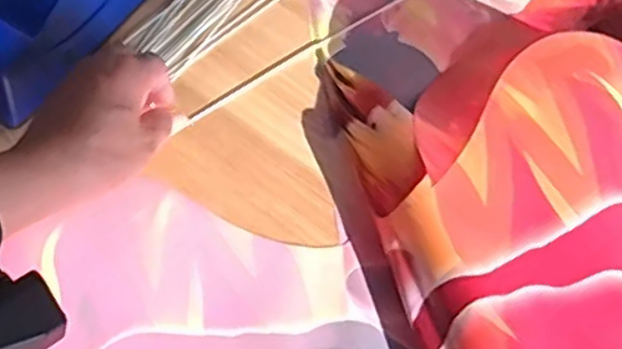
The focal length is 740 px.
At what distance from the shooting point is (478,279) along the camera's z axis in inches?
17.13

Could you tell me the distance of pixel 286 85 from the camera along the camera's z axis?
1.751 feet

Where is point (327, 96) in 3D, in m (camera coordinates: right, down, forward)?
(0.011, -0.056, 0.532)

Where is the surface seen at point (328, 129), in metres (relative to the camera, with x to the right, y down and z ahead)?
(0.011, -0.032, 0.521)

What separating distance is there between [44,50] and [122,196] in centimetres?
10.6

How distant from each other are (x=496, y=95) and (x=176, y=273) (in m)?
0.225

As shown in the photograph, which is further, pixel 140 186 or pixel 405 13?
pixel 405 13

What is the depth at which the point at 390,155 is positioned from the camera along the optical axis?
0.502 metres

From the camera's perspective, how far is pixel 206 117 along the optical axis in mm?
504

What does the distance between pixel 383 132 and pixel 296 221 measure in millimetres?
86

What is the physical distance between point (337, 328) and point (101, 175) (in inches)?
6.72

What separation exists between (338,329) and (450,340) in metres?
0.064

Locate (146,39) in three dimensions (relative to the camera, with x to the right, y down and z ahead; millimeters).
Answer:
(-120, -99, 525)

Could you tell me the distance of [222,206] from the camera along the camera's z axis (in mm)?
473

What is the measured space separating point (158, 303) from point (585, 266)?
245 millimetres

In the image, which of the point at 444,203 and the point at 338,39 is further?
the point at 338,39

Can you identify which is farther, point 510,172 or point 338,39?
point 338,39

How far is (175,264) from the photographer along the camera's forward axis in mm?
447

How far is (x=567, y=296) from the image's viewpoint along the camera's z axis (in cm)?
43.9

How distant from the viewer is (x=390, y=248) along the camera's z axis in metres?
0.462

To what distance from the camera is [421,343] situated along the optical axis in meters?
0.444
